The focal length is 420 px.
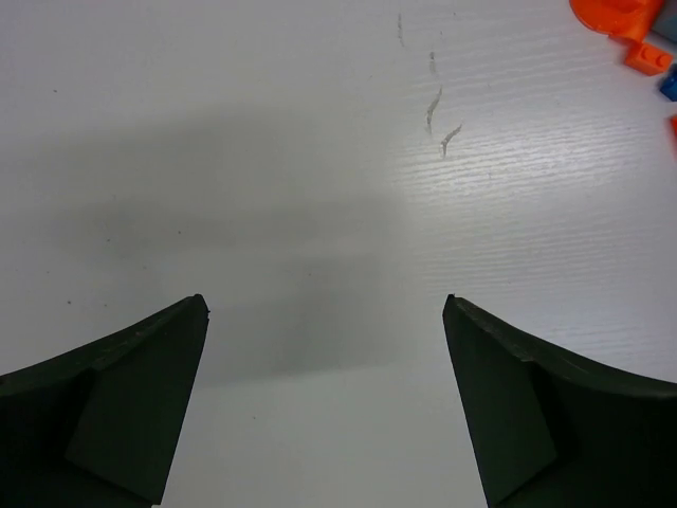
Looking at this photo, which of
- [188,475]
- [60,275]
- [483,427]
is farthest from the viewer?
[188,475]

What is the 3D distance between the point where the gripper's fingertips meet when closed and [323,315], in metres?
0.081

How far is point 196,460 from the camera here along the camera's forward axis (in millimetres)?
249

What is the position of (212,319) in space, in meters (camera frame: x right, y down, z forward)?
(-0.072, 0.036, 0.230)

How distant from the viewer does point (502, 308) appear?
226 millimetres

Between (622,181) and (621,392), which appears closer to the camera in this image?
(621,392)

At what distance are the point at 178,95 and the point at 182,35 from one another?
28 mm

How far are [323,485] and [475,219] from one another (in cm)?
18.2

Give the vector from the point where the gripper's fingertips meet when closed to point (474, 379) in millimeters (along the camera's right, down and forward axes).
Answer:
(44, 17, -33)

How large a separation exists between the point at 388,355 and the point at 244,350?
0.266ft

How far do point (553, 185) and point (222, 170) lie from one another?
0.171 m

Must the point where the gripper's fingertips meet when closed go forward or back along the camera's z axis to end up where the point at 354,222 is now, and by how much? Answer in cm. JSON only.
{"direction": "forward", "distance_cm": 6.9}

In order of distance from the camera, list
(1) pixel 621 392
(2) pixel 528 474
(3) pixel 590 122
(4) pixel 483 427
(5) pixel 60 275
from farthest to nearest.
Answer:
(5) pixel 60 275
(3) pixel 590 122
(4) pixel 483 427
(2) pixel 528 474
(1) pixel 621 392

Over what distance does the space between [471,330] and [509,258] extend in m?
0.117

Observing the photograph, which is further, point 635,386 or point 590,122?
point 590,122

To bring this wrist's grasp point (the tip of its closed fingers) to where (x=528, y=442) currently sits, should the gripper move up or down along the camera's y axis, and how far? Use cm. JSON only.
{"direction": "down", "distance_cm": 2.0}

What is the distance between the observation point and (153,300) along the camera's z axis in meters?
0.228

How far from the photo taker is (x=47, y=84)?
0.674 ft

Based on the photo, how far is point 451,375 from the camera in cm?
23.5

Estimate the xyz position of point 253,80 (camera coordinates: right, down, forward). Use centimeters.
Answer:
(-4.4, -8.6, 20.4)

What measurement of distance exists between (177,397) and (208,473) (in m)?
0.159

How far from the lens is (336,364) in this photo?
9.23 inches

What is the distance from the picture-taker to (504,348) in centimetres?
9.5

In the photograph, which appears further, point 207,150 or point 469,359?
point 207,150

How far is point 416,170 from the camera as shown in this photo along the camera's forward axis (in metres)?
0.212

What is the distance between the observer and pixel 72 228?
0.220 m

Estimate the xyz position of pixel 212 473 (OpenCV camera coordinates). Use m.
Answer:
(-0.079, 0.133, 0.250)
